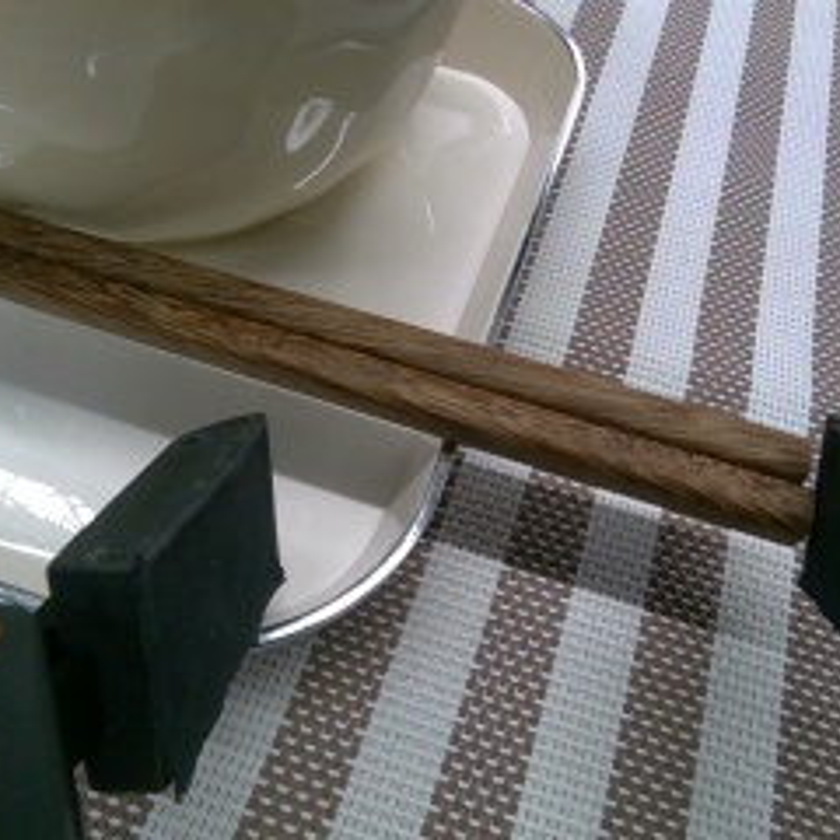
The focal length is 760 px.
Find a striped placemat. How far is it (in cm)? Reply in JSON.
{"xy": [593, 680], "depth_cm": 11.0}
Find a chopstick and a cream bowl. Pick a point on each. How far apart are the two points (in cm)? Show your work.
Chopstick: at (684, 456), depth ~ 10.1 cm
Cream bowl: at (148, 120), depth ~ 9.4 cm
Offset across the image ~ 8.1 cm
Depth offset = 10.1 - 9.4 = 0.7 cm
Distance = sqrt(offset across the image**2 + depth offset**2) = sqrt(8.1**2 + 0.7**2) = 8.1 cm
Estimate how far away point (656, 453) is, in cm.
10.1
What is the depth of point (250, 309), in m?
0.104
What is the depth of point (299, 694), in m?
0.106
